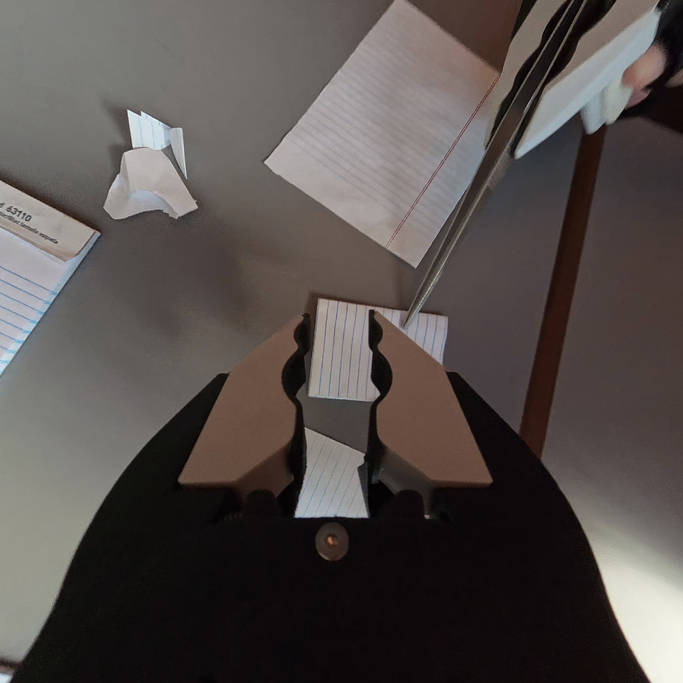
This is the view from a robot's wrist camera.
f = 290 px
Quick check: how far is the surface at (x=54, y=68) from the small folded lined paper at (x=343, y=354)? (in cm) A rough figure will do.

26 centimetres

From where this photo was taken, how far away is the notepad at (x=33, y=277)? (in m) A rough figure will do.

0.16 metres

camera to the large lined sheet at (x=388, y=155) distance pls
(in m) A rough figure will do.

0.21 metres

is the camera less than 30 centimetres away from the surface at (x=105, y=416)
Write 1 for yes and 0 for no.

1

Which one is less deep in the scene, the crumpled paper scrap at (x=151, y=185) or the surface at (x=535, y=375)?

the crumpled paper scrap at (x=151, y=185)

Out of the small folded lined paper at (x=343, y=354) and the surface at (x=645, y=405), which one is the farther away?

the surface at (x=645, y=405)

